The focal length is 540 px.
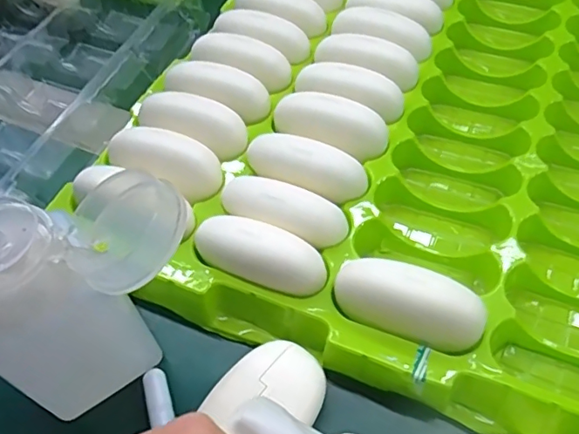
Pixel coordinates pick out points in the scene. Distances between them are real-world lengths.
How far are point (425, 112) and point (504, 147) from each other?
53 millimetres

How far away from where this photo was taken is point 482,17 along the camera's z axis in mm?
399

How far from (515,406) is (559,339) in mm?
55

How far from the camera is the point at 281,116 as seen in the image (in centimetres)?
31.8

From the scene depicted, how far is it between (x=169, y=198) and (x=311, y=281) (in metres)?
0.095

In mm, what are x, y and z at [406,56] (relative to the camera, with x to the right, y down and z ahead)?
(73, -100, 332)

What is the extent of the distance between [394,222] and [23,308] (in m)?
0.193

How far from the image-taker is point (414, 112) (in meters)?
0.328

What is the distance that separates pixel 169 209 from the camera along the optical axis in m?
0.182

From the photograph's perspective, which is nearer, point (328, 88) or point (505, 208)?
point (505, 208)

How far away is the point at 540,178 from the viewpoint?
0.290 meters

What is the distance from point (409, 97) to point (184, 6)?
0.590 ft

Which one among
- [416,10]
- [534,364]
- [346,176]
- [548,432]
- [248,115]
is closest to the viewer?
[548,432]

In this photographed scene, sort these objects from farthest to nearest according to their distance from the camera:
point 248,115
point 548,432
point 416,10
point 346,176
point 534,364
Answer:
point 416,10 → point 248,115 → point 346,176 → point 534,364 → point 548,432

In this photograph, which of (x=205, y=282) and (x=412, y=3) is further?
(x=412, y=3)

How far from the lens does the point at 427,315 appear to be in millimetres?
238

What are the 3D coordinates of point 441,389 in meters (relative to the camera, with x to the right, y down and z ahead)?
(0.065, 0.074, 0.227)

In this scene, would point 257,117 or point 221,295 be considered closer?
point 221,295

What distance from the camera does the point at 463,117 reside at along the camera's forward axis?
353mm

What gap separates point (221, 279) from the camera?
0.854 feet

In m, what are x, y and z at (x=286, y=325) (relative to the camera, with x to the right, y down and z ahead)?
(-0.001, 0.052, 0.256)

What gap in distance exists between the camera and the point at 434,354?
0.764 ft

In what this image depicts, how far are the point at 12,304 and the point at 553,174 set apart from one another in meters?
0.288
